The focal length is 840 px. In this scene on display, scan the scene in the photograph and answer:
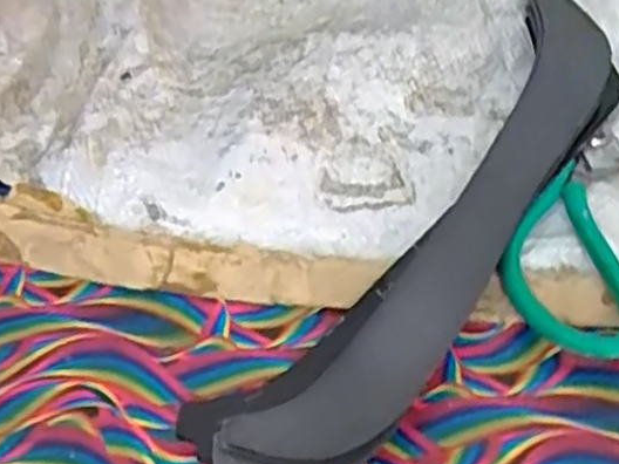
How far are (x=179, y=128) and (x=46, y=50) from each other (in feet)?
0.326

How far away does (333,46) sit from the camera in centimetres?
46.0

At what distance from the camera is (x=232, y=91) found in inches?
17.96

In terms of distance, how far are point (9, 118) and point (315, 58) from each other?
0.561 ft

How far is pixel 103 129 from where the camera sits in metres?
0.433

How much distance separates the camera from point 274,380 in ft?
1.144

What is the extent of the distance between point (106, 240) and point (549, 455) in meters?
0.215

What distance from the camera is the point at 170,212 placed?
398 mm

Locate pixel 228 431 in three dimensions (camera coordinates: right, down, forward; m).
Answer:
(-0.031, 0.076, 0.322)

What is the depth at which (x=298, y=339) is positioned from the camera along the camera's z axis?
363 mm

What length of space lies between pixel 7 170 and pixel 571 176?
11.27 inches

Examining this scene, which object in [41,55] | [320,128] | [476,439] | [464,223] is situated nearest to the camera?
[476,439]

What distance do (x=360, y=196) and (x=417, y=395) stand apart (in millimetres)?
114

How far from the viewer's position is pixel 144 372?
35.7 centimetres

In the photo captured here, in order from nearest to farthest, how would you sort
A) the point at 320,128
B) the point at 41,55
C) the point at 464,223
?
1. the point at 464,223
2. the point at 320,128
3. the point at 41,55

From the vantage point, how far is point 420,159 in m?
0.434

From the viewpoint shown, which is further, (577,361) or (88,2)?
(88,2)

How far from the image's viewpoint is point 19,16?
1.590 feet

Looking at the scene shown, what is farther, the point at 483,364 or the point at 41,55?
the point at 41,55

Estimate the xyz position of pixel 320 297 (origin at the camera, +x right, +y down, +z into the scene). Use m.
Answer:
(0.005, 0.029, 0.374)

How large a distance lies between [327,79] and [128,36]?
115 millimetres

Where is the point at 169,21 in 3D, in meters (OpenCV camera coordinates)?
(-0.084, -0.126, 0.505)

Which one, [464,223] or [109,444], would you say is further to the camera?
[464,223]
